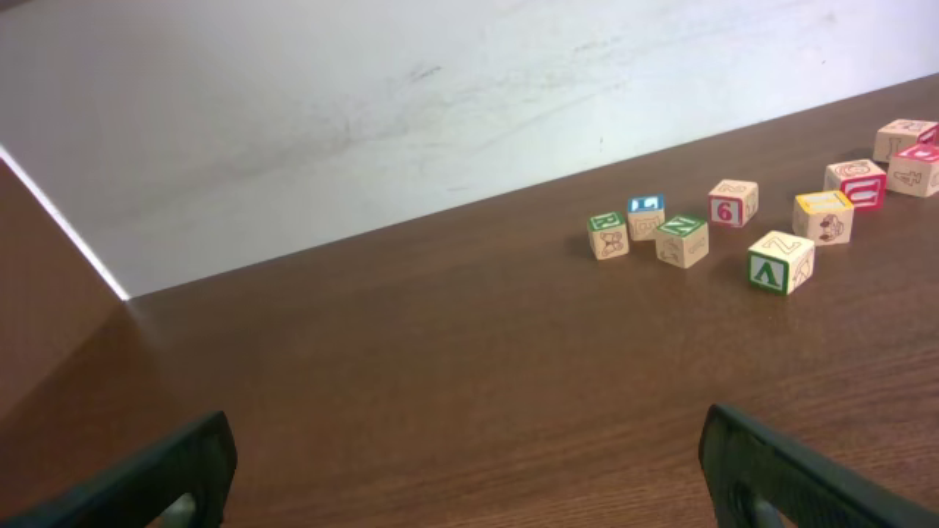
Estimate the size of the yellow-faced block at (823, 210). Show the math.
Actual size ≈ 4.2 cm
Edges: (823, 191), (823, 245)
Size in the image = 245 - 191 = 54 px
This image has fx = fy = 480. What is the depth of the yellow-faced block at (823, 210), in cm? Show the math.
Depth = focal length * actual size / size in the image = 480 * 4.2 / 54 = 37.3 cm
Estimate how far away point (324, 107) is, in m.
0.565
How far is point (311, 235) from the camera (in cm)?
64.8
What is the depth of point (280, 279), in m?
0.598
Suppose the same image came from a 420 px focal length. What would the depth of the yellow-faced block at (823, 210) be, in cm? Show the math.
Depth = focal length * actual size / size in the image = 420 * 4.2 / 54 = 32.7 cm
